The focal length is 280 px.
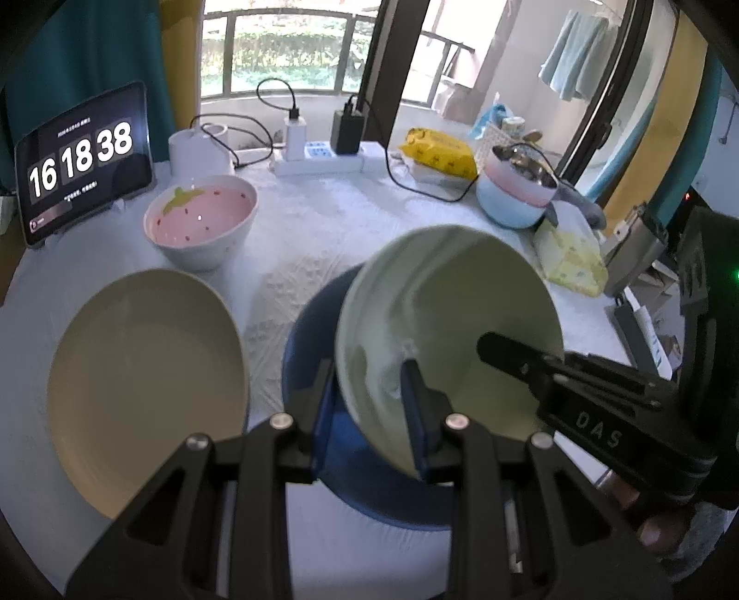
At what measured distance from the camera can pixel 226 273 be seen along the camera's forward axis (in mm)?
250

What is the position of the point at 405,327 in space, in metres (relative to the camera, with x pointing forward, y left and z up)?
(0.160, -0.022, -0.017)

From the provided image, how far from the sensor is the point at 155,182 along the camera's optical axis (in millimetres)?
301

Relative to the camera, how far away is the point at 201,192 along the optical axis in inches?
10.16

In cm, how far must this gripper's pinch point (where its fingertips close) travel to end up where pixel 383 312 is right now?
3.5

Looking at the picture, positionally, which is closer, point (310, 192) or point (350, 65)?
point (310, 192)

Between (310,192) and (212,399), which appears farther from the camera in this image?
(310,192)

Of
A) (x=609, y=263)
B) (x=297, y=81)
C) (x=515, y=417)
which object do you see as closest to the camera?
(x=515, y=417)

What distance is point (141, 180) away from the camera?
0.274m

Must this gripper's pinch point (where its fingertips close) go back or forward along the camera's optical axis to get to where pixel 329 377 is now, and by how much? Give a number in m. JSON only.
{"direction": "back", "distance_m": 0.027}

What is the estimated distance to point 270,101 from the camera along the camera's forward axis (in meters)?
1.409

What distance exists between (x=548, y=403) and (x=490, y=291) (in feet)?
0.254

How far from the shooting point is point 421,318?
16.2 centimetres

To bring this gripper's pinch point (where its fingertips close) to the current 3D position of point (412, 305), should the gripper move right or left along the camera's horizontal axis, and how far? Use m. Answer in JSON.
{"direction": "right", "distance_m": 0.026}

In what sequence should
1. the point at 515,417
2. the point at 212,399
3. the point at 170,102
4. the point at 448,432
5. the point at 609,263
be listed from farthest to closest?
the point at 609,263
the point at 170,102
the point at 212,399
the point at 515,417
the point at 448,432

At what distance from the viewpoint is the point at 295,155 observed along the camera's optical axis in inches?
14.01

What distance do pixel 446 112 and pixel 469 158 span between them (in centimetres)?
185.5

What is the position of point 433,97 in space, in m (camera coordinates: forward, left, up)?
(1.786, -0.527, 1.591)

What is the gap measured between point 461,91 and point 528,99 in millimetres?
685

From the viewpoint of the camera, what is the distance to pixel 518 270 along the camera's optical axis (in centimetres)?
13.7

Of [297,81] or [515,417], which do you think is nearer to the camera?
[515,417]

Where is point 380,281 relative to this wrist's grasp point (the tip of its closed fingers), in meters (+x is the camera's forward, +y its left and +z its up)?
(0.009, -0.007, 0.043)

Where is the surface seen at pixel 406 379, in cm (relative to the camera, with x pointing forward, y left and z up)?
(10.5, -1.5, -3.1)

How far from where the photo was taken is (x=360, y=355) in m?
0.132

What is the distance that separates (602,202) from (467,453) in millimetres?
1211

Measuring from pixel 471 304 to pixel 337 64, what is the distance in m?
2.014

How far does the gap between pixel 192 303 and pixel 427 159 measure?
398 mm
